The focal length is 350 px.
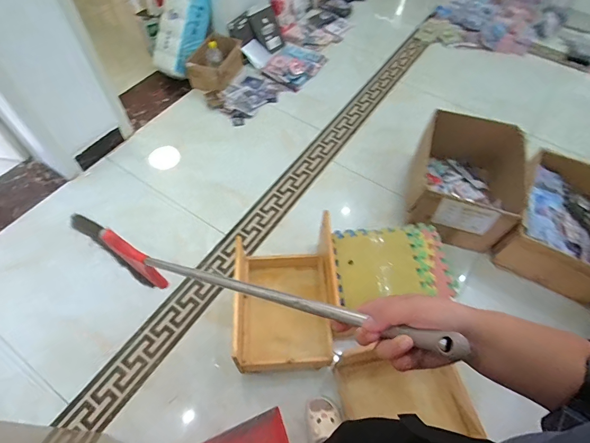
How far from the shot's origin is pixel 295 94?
200.5cm

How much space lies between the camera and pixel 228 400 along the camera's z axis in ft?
3.87

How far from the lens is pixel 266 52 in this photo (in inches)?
82.15

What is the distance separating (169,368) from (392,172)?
1260mm

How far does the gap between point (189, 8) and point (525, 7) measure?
2057 mm

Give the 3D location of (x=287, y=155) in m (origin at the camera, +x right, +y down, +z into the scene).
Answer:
(-0.039, -0.363, 1.945)

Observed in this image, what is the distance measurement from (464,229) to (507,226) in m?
0.15

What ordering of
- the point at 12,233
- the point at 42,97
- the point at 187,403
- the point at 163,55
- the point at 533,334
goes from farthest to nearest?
the point at 163,55
the point at 12,233
the point at 42,97
the point at 187,403
the point at 533,334

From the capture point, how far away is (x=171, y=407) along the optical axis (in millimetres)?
1139

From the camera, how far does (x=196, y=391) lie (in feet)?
3.83

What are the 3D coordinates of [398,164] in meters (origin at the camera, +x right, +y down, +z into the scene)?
(0.503, -0.276, 1.715)

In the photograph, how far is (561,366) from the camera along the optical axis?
0.34 metres

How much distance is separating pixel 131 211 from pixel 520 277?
1689 millimetres

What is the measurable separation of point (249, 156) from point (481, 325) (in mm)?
1616

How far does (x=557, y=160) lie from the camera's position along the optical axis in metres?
1.46

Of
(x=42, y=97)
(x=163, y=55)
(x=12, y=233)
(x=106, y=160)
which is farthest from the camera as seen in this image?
(x=163, y=55)

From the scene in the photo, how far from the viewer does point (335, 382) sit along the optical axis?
1.20 meters

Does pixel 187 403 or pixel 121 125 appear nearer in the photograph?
pixel 187 403

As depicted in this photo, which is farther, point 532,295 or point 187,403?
point 532,295

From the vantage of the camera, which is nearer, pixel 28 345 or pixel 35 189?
pixel 28 345

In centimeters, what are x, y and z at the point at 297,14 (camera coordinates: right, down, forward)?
(1.9, -135.5, 231.4)

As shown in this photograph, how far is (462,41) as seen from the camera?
7.441 ft

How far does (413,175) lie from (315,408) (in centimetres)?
91.9
